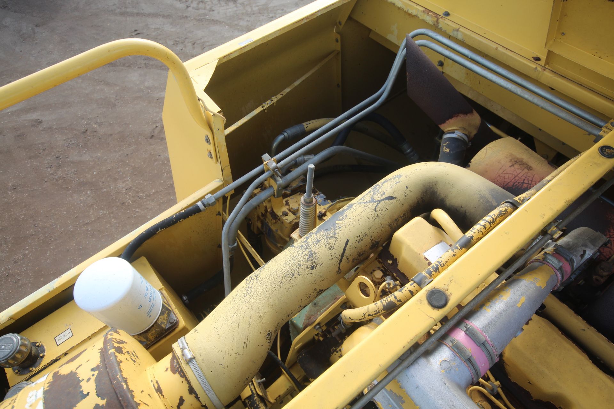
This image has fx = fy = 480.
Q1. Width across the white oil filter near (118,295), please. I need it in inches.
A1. Looks like 4.5 in.

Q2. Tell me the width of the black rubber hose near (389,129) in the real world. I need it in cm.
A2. Roughly 4.0 cm.

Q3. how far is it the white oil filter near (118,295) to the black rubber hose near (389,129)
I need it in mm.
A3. Somewhere around 1030 mm.

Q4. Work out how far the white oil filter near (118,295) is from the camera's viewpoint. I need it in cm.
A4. Around 86.0 cm.

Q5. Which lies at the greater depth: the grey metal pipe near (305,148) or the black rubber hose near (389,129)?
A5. It's the black rubber hose.

